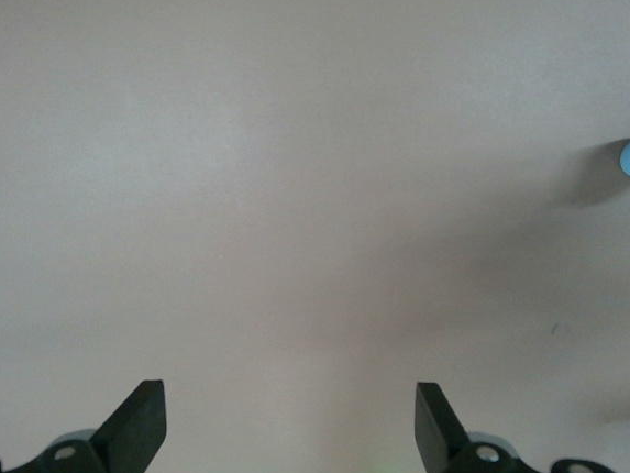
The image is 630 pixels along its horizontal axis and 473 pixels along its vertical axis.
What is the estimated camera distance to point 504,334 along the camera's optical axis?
2.040ft

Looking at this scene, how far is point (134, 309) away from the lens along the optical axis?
619mm

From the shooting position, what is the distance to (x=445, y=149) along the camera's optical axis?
0.573m

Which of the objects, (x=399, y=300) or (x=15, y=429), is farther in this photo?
(x=15, y=429)

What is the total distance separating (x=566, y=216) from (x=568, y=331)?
174 millimetres

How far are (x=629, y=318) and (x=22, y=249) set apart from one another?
0.884 meters

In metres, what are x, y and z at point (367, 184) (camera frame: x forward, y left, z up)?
(0.583, -0.072, 0.071)

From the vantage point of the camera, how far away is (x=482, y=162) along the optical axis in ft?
1.890

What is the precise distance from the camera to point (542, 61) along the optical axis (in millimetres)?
552

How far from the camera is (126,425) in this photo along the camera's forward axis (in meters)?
0.123

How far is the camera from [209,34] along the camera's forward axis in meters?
0.549

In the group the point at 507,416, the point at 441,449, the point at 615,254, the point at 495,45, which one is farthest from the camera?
the point at 507,416

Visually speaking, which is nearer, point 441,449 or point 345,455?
point 441,449

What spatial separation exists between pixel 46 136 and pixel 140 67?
16.0cm

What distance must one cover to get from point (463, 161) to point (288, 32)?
28.4cm

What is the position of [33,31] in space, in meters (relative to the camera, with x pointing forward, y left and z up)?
(0.550, 0.361, 0.263)

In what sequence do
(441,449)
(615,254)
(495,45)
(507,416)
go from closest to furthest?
(441,449)
(495,45)
(615,254)
(507,416)

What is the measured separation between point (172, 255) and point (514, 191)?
0.484 m

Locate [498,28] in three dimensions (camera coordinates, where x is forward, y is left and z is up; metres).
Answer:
(0.545, -0.234, 0.266)

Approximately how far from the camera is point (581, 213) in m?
0.588

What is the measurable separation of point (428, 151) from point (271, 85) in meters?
0.226

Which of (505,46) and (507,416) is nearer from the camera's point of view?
(505,46)

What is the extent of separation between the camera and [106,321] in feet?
2.041
